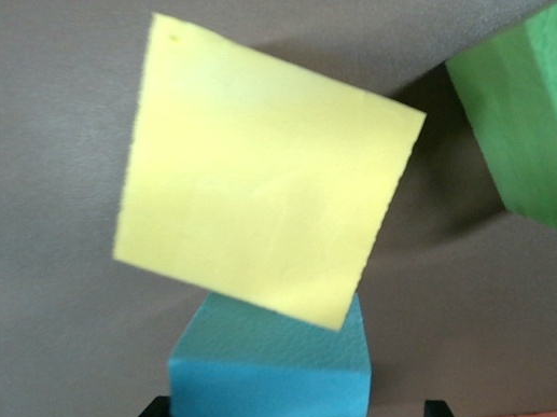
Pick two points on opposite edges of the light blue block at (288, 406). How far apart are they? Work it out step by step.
Actual size ≈ 5.8 cm
Opposite edges: (171, 403), (366, 408)
Apparent size = √((366 − 171)² + (408 − 403)²) = 195 px
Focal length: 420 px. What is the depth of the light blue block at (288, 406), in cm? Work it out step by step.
Distance = focal length × actual size ÷ apparent size = 420 × 5.8 ÷ 195 = 12.5 cm
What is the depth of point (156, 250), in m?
0.106
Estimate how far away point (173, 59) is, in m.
0.092
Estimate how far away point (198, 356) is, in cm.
12.1
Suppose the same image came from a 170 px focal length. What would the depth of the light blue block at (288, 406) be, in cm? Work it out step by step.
Distance = focal length × actual size ÷ apparent size = 170 × 5.8 ÷ 195 = 5.1 cm
